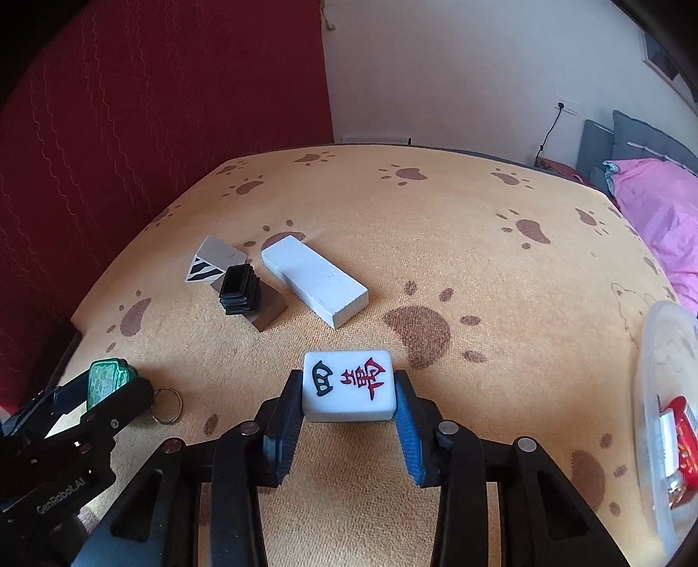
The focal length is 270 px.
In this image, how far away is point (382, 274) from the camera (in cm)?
19.3

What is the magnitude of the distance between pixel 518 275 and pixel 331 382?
0.168 m

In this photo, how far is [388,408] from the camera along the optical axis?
0.103 m

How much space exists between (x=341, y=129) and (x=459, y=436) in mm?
1656

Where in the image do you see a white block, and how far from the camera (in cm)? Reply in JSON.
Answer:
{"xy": [313, 279], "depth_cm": 17.4}

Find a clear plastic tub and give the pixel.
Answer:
[667,414]

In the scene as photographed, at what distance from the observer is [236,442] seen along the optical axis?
0.067 m

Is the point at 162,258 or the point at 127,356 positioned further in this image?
the point at 162,258

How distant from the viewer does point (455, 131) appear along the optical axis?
1.185 meters

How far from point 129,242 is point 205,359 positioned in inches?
12.03

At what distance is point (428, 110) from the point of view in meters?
1.138

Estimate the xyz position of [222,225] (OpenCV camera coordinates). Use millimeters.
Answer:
(-143, -92, 267)

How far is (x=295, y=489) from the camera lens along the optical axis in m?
0.106

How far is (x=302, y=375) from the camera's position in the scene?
110 millimetres

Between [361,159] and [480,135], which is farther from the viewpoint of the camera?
[480,135]

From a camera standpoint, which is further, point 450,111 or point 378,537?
point 450,111

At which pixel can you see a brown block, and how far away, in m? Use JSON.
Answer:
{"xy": [269, 311], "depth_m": 0.167}

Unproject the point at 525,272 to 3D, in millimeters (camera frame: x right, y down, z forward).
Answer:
(142, -29, 184)

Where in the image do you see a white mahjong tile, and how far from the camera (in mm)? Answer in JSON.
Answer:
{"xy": [349, 386], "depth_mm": 108}

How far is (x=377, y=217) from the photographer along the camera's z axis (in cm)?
24.1

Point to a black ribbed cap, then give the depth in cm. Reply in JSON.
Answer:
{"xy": [238, 290], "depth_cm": 14.5}

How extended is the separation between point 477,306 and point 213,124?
605mm

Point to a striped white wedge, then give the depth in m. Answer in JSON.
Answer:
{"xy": [209, 261], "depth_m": 0.192}
